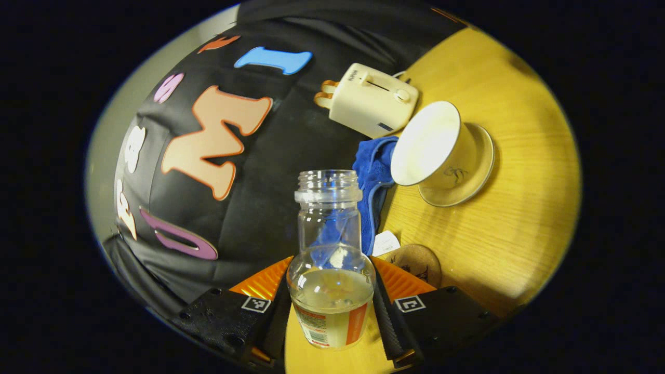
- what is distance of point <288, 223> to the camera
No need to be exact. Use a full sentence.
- Point <288, 223> appears at a camera distance of 20 in.
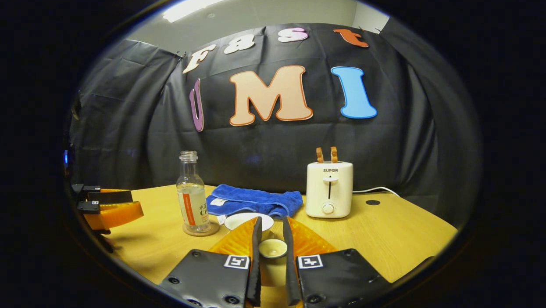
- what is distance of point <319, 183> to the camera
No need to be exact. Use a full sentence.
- Point <319, 183> appears at a camera distance of 13 in.
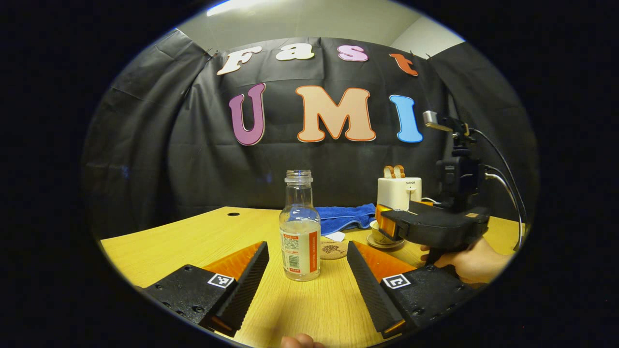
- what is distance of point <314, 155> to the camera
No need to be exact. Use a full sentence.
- Point <314, 155> appears at a camera distance of 26 in.
